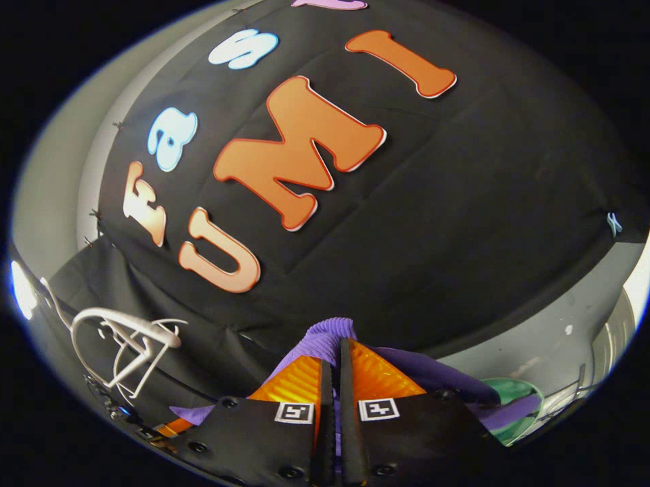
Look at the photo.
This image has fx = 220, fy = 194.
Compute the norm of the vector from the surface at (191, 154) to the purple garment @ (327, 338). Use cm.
69 centimetres.

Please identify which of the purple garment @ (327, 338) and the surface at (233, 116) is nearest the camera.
The purple garment @ (327, 338).

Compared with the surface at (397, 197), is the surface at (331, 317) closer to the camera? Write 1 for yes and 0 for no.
0

